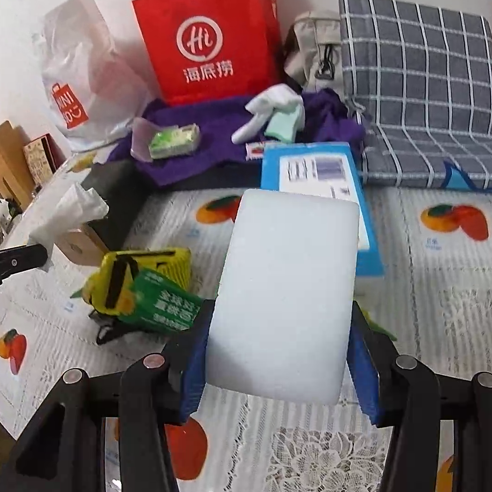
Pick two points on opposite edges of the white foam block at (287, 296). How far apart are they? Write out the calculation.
True span ≈ 4.7 cm
Edge pixels: (219, 287), (351, 305)
Apparent span = √((351 - 219)² + (305 - 287)²) = 133 px
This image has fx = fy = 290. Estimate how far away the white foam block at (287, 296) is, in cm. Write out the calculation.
Distance from the camera = focal length × true span / apparent span = 290 × 4.7 / 133 = 10.2 cm
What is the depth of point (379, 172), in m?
0.292
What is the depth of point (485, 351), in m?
0.172
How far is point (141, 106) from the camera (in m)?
0.476
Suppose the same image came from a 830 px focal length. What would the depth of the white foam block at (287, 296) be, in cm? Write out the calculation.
Distance from the camera = focal length × true span / apparent span = 830 × 4.7 / 133 = 29.3 cm
